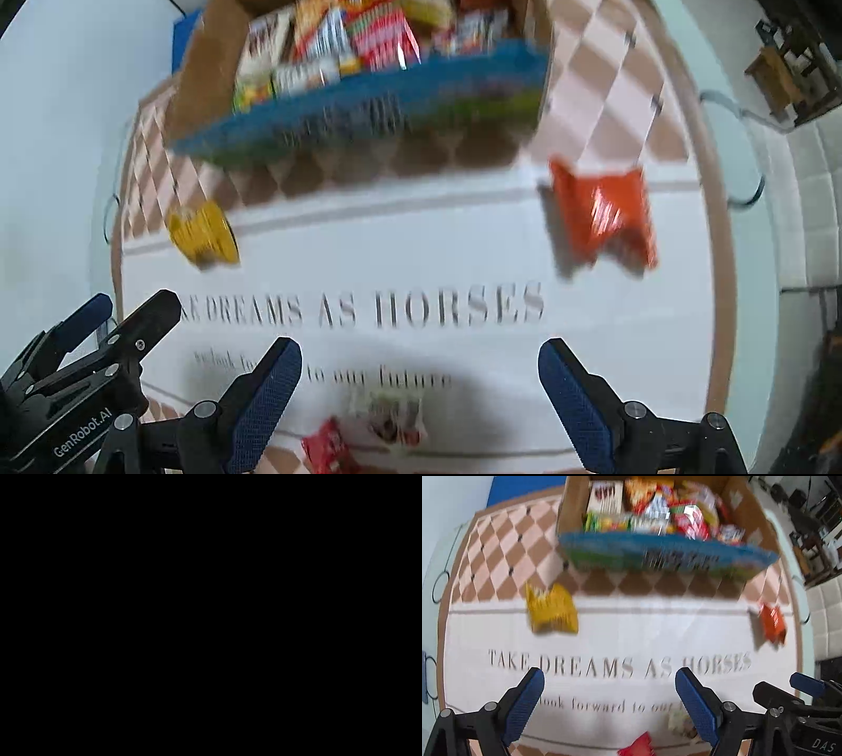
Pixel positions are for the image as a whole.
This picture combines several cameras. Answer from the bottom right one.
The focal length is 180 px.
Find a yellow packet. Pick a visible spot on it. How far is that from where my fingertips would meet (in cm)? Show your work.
Where the fingertips would meet: pixel (607, 664), depth ~ 13.1 cm
Yellow packet: pixel (552, 610), depth ~ 25.5 cm
Forward = object depth - fingertip depth = 25.5 - 13.1 = 12.4 cm
Right of the fingertips ~ -8.2 cm
Down from the fingertips ~ -4.5 cm
Total distance = sqrt(forward**2 + right**2 + down**2) = sqrt(12.4**2 + (-8.2)**2 + (-4.5)**2) = 15.5 cm
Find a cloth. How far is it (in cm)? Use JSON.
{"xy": [608, 641], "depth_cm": 26.0}
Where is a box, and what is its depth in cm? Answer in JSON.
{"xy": [654, 516], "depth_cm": 26.2}
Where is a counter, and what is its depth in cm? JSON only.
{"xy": [636, 636], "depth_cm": 25.9}
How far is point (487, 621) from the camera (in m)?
0.292
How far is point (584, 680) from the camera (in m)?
0.251
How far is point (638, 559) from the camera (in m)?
0.254
